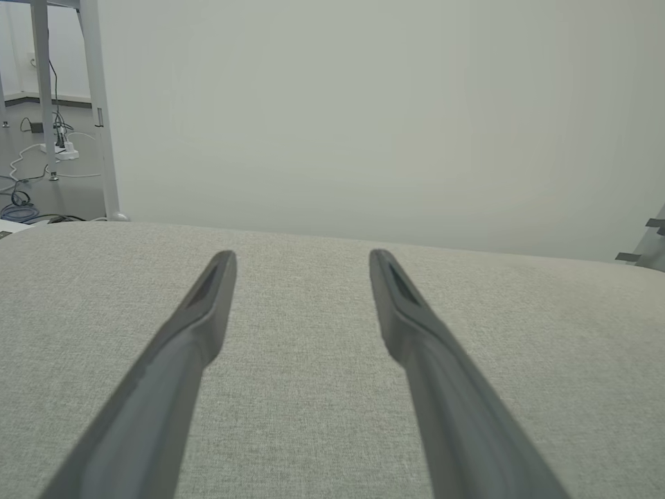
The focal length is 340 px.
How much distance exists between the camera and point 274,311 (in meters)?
0.31

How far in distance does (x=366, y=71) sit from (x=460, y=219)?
0.36m

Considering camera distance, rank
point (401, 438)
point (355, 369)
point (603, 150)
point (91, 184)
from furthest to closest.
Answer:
point (91, 184)
point (603, 150)
point (355, 369)
point (401, 438)

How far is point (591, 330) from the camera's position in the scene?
38.9cm

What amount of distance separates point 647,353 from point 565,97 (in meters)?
0.47

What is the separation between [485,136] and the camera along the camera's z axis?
66.1 cm

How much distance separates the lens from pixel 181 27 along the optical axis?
51.2 cm

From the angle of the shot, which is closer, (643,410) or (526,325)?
(643,410)

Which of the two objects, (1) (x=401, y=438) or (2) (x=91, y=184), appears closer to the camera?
(1) (x=401, y=438)

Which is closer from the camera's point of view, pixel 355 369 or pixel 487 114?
pixel 355 369

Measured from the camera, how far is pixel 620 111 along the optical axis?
66.3cm

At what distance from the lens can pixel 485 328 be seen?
0.35 m

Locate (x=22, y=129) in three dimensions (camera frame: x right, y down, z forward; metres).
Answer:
(-1.884, -0.734, 1.760)

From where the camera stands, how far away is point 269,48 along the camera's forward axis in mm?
544

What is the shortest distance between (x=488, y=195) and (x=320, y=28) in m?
0.46

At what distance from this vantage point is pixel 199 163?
0.63 metres

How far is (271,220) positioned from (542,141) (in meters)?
0.55

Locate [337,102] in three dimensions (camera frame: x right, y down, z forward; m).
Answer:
(0.008, -0.265, 0.601)

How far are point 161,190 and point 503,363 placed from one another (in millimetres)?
641

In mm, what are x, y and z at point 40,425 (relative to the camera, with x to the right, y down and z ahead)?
(-184, 113, 189)

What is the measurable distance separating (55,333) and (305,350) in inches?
8.14

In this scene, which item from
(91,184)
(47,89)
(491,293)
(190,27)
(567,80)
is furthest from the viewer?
(91,184)

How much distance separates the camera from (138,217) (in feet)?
2.22
